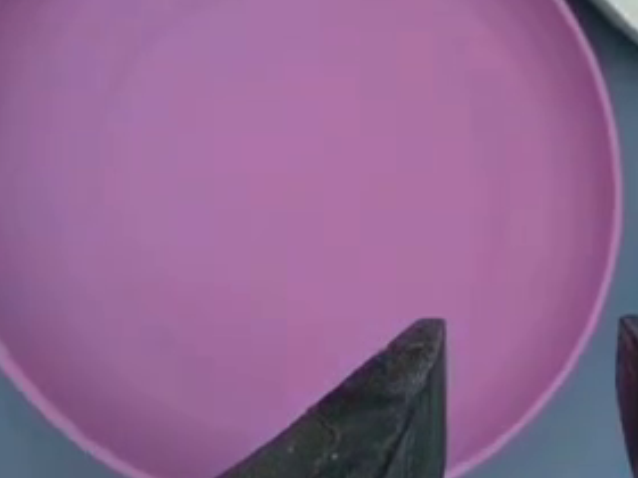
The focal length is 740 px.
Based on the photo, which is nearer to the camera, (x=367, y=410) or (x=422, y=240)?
(x=367, y=410)

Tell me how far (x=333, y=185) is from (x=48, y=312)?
0.269 ft

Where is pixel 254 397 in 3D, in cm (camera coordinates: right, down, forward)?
(-1.7, 4.3, 21.1)

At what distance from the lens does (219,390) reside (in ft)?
0.687

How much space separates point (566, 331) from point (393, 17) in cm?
11.3

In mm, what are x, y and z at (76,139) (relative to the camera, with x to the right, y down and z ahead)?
(-61, -26, 209)

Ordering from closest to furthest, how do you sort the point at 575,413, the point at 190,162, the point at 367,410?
1. the point at 367,410
2. the point at 190,162
3. the point at 575,413

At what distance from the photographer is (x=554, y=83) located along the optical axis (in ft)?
0.777

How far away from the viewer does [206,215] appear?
0.711 feet

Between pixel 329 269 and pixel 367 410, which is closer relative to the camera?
pixel 367 410

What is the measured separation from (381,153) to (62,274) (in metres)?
0.093

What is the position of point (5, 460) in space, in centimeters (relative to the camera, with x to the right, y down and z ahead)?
(-7.9, 5.7, 21.2)

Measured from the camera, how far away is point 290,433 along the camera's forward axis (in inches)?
2.81

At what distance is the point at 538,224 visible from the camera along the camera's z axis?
0.773 feet

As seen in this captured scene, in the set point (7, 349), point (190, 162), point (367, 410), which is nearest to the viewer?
point (367, 410)

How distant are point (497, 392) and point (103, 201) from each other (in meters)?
0.124

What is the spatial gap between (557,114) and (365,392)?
7.27 inches

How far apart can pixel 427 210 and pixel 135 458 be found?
106 mm

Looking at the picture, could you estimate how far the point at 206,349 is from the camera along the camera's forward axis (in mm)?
211

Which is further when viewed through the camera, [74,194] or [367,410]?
[74,194]

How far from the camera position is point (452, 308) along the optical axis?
0.229 metres

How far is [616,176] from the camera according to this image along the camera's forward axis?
22.8 centimetres

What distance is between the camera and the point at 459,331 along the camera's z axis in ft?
0.745
